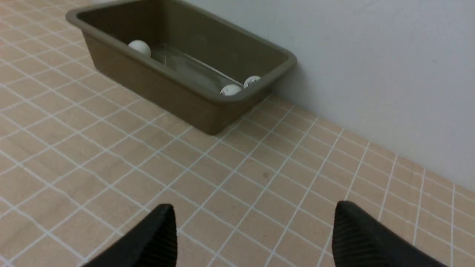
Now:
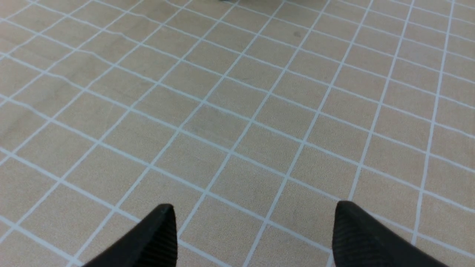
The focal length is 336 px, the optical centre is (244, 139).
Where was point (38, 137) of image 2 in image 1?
[33, 249]
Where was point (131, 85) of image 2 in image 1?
[121, 207]
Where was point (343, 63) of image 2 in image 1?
[299, 207]
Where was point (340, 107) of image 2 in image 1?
[291, 250]
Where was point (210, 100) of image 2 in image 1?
[186, 229]
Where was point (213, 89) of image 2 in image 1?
[189, 219]
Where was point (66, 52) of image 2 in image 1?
[71, 168]
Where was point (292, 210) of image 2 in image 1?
out of view
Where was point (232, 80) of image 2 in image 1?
[207, 212]
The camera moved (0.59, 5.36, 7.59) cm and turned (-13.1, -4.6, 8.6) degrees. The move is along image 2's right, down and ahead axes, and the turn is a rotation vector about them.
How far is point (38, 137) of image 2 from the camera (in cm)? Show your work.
Same point in image 1: (33, 249)
Lens distortion: small
Corrected for the turn = (33, 249) rotated by (13.1, 4.6, -8.6) degrees = (90, 191)
Disparity in y = 191 − 137 = 54 px
Pixels from centre = 191 − 139 = 52 px
Depth = (focal length × move down − pixels from centre × move ahead) / disparity = (336 × 5.36 − 52 × 7.59) / 54 = (1800.96 − 394.68) / 54 = 1406.28 / 54 = 26.0 cm
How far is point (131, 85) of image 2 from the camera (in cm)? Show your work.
Same point in image 1: (121, 207)
Lens distortion: small
Corrected for the turn = (121, 207) rotated by (13.1, 4.6, -8.6) degrees = (159, 144)
Disparity in y = 144 − 85 = 59 px
Pixels from centre = 144 − 139 = 5 px
Depth = (focal length × move down − pixels from centre × move ahead) / disparity = (336 × 5.36 − 5 × 7.59) / 59 = (1800.96 − 37.95) / 59 = 1763.01 / 59 = 29.9 cm
